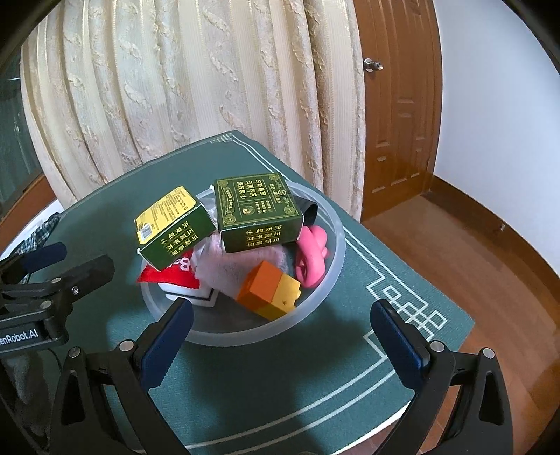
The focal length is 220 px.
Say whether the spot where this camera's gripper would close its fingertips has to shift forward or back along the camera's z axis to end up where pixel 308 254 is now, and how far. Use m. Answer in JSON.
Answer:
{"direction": "forward", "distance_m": 0.055}

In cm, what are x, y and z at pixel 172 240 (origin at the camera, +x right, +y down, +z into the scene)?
(-8.9, 0.3, 16.2)

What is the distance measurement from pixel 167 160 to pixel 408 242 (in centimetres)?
126.3

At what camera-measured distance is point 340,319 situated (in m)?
0.176

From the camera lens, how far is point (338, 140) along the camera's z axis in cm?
67.1

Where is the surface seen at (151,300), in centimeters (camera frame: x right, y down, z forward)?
(-12.3, 6.0, 17.3)

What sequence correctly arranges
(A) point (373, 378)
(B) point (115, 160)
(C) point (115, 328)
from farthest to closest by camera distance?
1. (B) point (115, 160)
2. (C) point (115, 328)
3. (A) point (373, 378)

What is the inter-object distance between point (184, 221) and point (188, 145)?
584 millimetres

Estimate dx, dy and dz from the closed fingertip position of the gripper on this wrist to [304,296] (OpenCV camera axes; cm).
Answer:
(2.0, 1.5, 5.3)

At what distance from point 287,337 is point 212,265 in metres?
0.090

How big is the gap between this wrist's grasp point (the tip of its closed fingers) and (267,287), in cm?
3.4

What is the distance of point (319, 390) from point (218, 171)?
417 mm

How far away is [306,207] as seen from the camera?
0.718 ft

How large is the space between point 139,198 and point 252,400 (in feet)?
1.496

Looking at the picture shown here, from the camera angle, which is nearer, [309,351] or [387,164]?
[309,351]

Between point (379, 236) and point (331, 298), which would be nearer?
point (331, 298)

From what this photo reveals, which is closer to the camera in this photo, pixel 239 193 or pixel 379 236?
pixel 239 193

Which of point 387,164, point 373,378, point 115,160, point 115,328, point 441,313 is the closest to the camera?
point 373,378

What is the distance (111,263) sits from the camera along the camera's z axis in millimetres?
109

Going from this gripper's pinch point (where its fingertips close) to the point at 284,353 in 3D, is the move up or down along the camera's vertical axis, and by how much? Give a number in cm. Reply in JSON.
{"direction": "down", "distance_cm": 5.9}

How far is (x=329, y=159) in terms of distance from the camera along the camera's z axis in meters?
0.723

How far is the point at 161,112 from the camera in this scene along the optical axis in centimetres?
52.5

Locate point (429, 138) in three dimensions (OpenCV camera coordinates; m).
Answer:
(1.066, -0.701, 1.149)

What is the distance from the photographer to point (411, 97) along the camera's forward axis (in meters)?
0.898

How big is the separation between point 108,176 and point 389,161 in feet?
4.578

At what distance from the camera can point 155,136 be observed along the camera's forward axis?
22.03 inches

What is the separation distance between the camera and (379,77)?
0.765 metres
